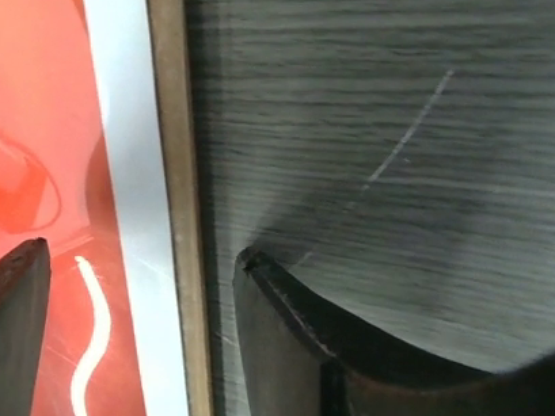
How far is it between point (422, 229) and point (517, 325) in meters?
0.028

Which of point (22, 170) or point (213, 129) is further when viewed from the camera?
point (22, 170)

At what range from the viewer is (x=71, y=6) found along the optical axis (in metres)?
0.125

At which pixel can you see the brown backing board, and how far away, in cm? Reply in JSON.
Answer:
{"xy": [177, 195], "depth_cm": 14.2}

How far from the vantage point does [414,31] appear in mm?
112

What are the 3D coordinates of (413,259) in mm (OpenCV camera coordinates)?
(28, 11, 136)

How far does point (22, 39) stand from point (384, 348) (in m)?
0.109

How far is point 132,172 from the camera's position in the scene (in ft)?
0.470

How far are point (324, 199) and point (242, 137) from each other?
0.91 inches

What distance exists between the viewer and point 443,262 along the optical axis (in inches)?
5.28

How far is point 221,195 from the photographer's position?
14.4 centimetres

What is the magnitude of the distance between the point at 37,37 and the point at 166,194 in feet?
0.163

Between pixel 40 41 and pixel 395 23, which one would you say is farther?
pixel 40 41

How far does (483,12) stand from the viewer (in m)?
0.107

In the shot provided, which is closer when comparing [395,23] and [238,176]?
[395,23]

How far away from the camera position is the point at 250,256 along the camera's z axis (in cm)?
14.0

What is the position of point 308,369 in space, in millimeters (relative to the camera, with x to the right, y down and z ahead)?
(4, 23, 87)

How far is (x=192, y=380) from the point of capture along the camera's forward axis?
0.576 ft
